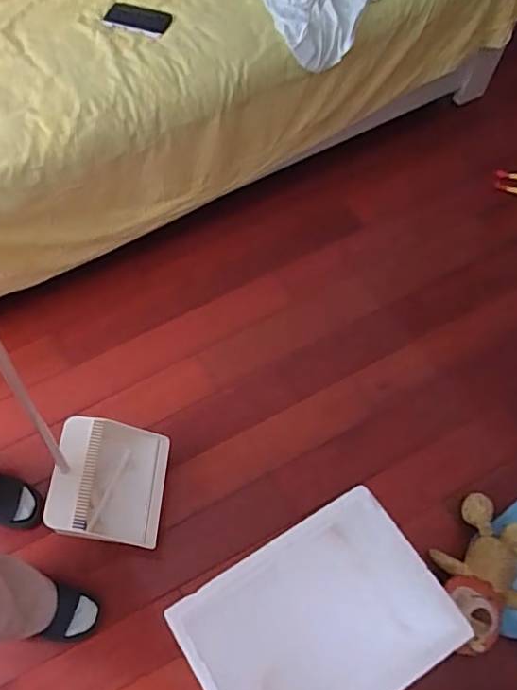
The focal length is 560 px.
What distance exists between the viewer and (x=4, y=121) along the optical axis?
116.0 centimetres

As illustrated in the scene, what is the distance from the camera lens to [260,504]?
1.263 m

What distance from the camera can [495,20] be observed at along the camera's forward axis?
1.730m

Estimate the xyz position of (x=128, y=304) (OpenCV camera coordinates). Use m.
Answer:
(-0.349, -0.104, 1.469)

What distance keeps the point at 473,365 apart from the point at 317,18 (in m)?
0.925

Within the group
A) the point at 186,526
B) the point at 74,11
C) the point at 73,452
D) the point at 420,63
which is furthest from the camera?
the point at 420,63

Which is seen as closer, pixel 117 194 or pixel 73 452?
pixel 73 452

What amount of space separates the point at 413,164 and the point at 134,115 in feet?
3.060

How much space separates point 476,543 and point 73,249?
112.7 cm

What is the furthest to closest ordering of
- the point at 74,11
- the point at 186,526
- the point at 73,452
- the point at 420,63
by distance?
the point at 420,63 → the point at 74,11 → the point at 186,526 → the point at 73,452

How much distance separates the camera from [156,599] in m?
1.159

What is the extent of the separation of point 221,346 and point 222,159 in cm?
46.3

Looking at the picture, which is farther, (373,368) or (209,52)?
(373,368)

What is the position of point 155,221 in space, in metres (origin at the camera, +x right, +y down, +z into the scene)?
(-0.270, -0.314, 1.457)

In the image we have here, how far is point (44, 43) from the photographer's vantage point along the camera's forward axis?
132.0cm

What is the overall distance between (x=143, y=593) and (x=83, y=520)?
21.1cm

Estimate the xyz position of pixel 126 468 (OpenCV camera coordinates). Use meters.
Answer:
(-0.290, 0.270, 1.178)

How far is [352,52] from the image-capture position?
1475 millimetres

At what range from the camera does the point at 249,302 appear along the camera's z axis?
5.174ft

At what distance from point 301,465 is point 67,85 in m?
0.978

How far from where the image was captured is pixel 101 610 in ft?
3.706

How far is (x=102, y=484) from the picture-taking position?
1166 millimetres

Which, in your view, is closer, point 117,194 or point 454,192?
point 117,194
